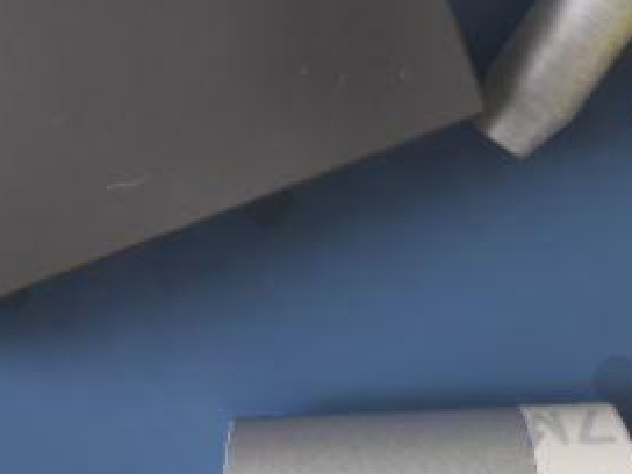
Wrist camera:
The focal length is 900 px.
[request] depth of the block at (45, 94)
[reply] 9.9 centimeters
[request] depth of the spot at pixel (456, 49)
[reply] 9.7 centimeters
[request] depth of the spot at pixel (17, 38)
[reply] 9.8 centimeters
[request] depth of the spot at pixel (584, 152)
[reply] 12.1 centimeters
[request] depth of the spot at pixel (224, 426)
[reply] 13.1 centimeters
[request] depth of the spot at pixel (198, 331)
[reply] 12.8 centimeters
